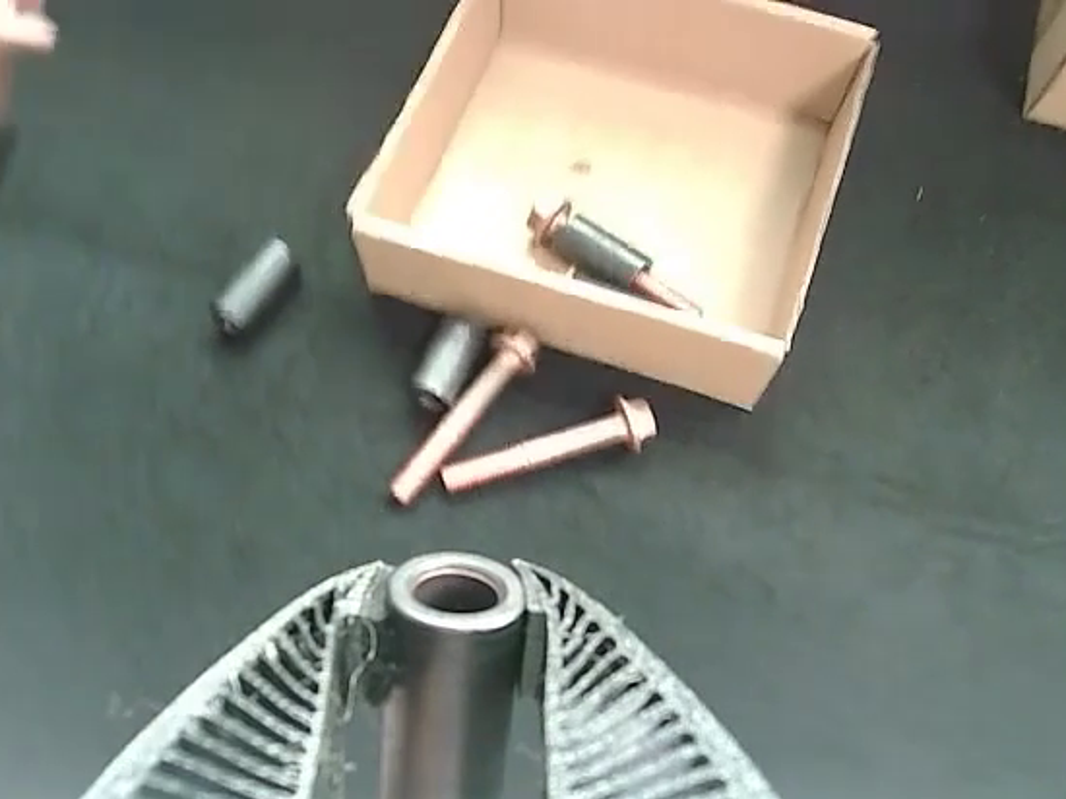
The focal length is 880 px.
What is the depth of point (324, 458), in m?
0.337
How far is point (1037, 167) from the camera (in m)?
0.389
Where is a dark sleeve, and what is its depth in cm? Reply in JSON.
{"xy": [450, 701], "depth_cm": 11.8}
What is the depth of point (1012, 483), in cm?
32.1
